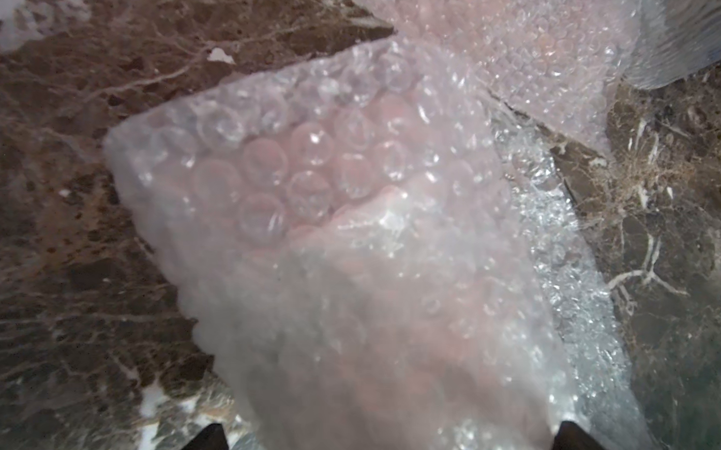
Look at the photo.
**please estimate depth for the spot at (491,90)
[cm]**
17.8 centimetres

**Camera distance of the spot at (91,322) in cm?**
12.3 centimetres

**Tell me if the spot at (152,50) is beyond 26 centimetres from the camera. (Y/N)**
N

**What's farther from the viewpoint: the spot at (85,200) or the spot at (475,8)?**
The spot at (475,8)

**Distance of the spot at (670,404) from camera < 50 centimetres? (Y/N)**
Y

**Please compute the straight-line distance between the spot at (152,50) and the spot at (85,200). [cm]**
5.6 centimetres

